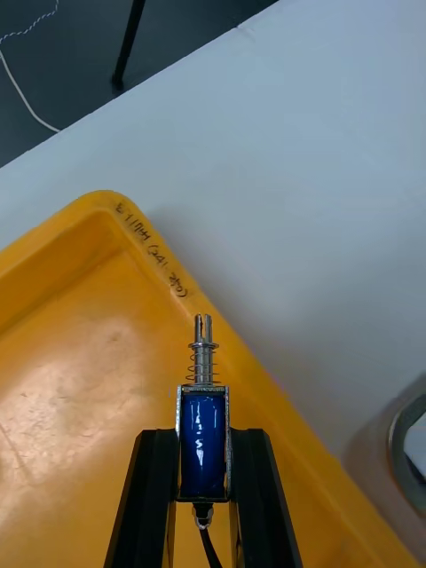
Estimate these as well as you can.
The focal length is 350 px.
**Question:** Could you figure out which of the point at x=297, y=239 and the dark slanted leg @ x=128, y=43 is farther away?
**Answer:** dark slanted leg @ x=128, y=43

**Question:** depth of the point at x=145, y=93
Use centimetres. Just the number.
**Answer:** 32.4

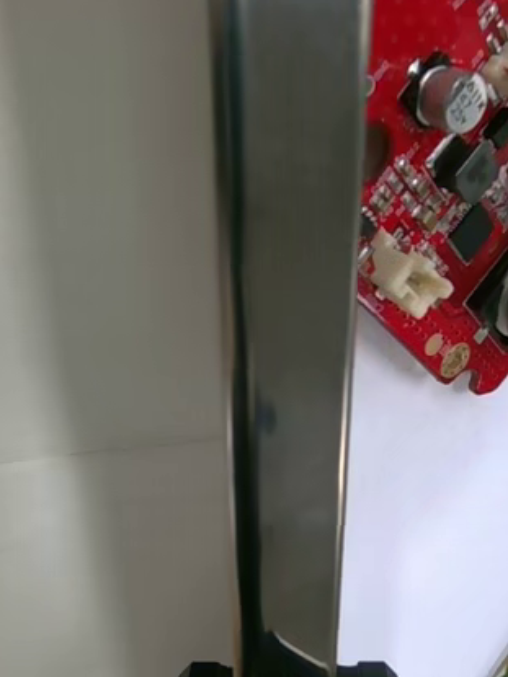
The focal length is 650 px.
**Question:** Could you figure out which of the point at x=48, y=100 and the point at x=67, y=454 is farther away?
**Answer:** point at x=67, y=454

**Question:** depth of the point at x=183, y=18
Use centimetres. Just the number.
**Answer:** 9.4

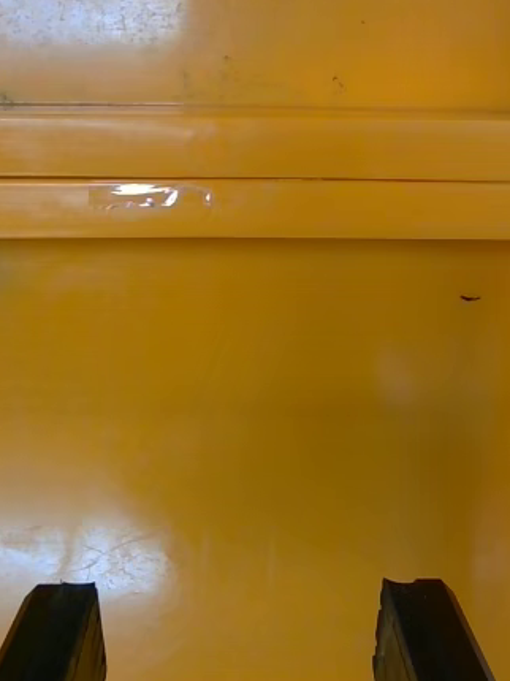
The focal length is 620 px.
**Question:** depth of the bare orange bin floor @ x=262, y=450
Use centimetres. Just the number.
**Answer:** 25.3

